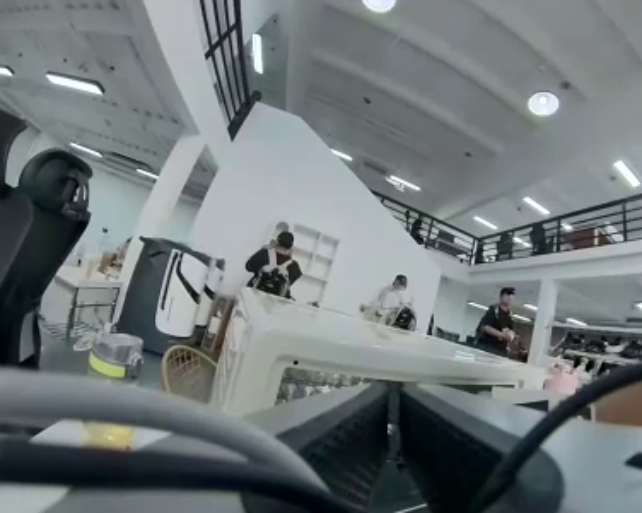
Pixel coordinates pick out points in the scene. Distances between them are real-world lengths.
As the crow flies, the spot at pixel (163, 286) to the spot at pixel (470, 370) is 271 cm.
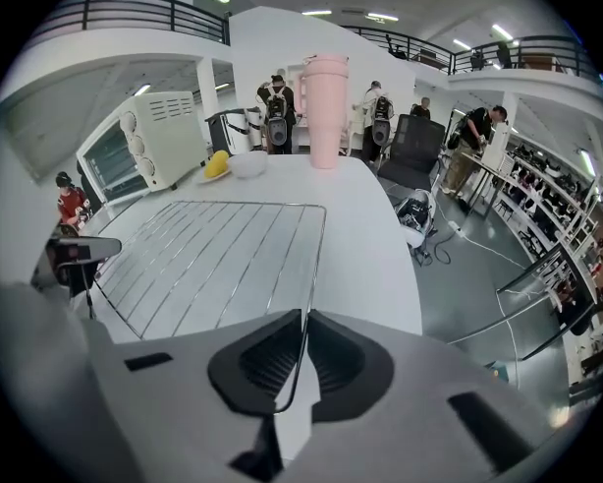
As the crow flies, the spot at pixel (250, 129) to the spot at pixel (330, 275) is 351 cm.
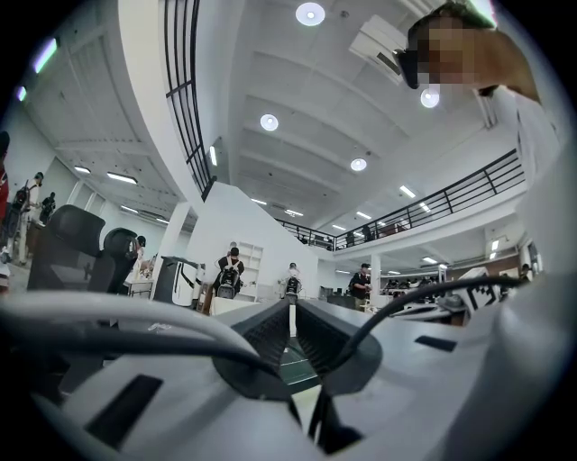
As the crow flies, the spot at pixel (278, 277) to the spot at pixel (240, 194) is 288 cm.
